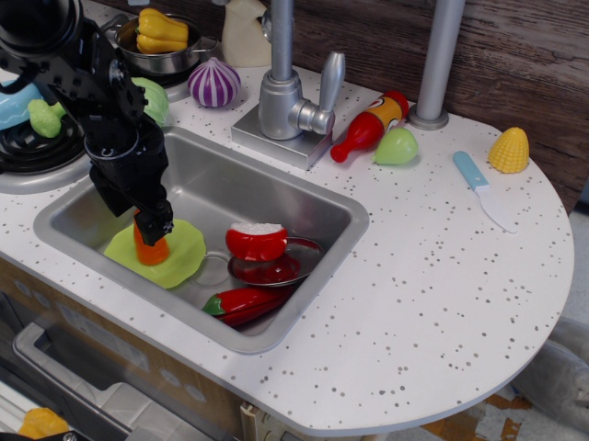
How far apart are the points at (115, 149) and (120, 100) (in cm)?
5.2
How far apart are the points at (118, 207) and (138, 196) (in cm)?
7.6
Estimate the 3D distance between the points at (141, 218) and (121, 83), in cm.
12.1
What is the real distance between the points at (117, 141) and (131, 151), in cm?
1.3
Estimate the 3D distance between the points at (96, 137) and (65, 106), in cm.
3.1
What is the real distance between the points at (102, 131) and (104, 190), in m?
0.10
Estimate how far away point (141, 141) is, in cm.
42.7
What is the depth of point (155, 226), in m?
0.47
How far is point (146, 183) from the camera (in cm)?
45.5
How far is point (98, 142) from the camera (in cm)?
41.0
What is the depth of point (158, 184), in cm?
45.5
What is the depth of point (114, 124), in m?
0.39
